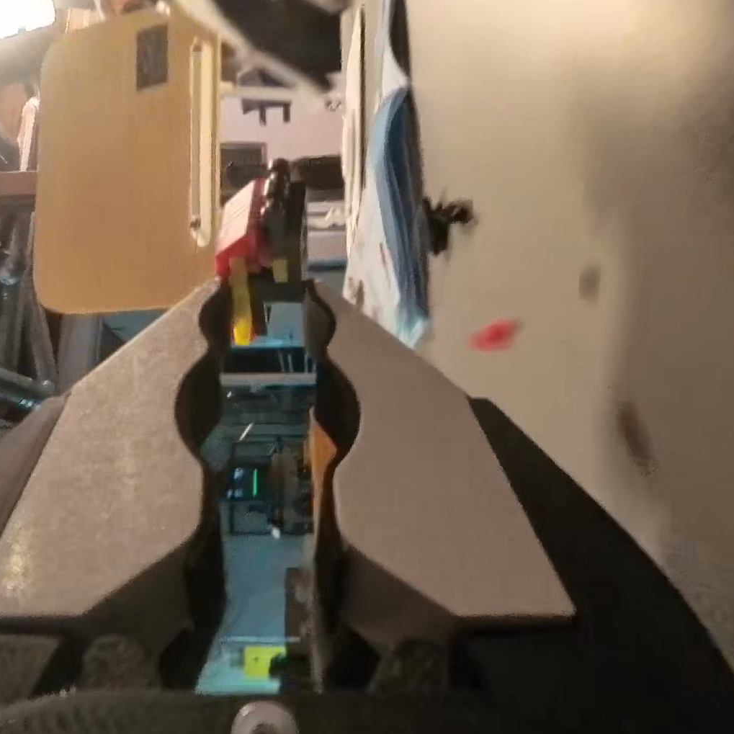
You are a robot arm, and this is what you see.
Estimate how far from the lens pixel (392, 91) is. (Unit: metres) Reply in plain English. -> 0.315 m or so.
Distance from camera to pixel (660, 297) minus distance to pixel (148, 541): what is it? (Unit: metres) Reply in plain English. -> 0.034 m more distance.
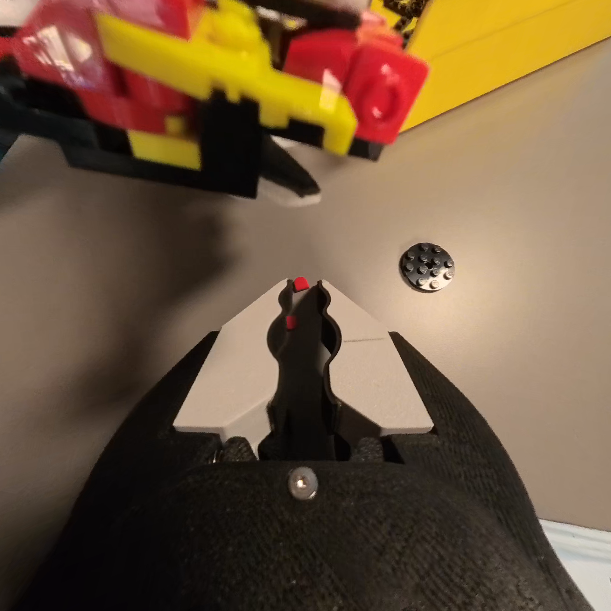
Estimate how far from the lens pixel (107, 19) is. (Unit: metres) Reply in plain English. -> 0.023 m or so.
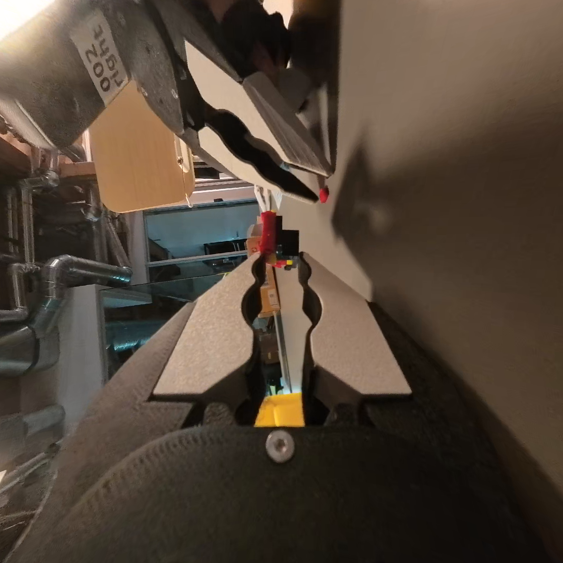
Estimate how far from the lens pixel (133, 62) is. (Unit: metres) Reply in plain English. -> 0.165 m or so.
